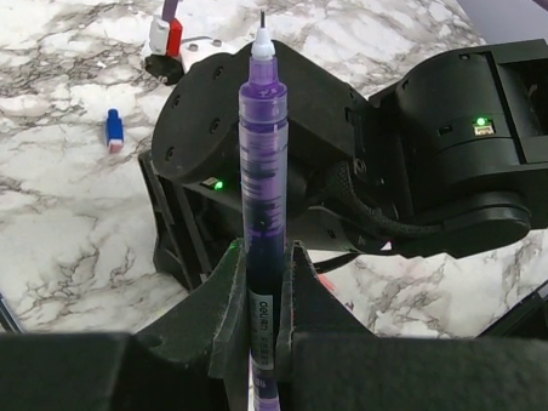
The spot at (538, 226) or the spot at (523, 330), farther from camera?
The farther one is the spot at (523, 330).

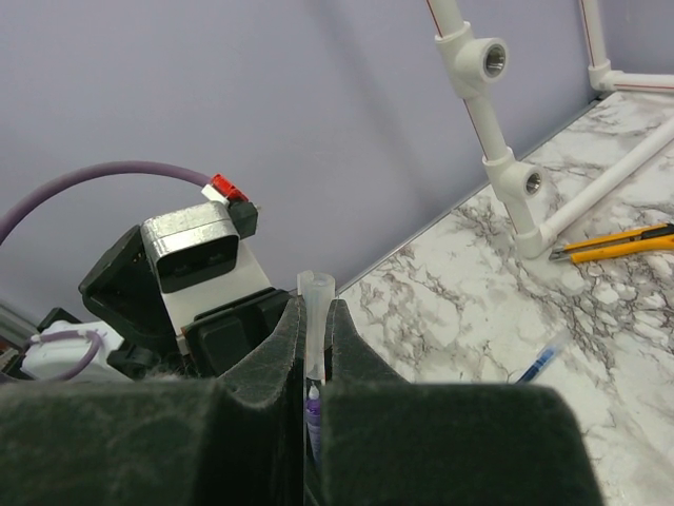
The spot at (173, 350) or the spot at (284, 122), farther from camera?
The farther one is the spot at (284, 122).

